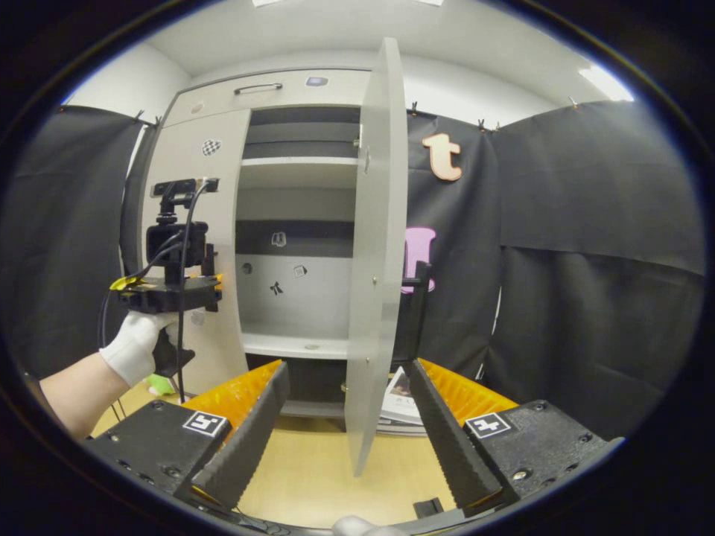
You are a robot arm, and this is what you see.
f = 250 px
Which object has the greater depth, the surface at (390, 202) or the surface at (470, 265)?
the surface at (470, 265)
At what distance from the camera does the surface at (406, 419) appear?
about 57.9 cm
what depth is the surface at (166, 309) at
about 18.1 cm
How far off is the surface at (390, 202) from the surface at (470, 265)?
about 98.0 cm
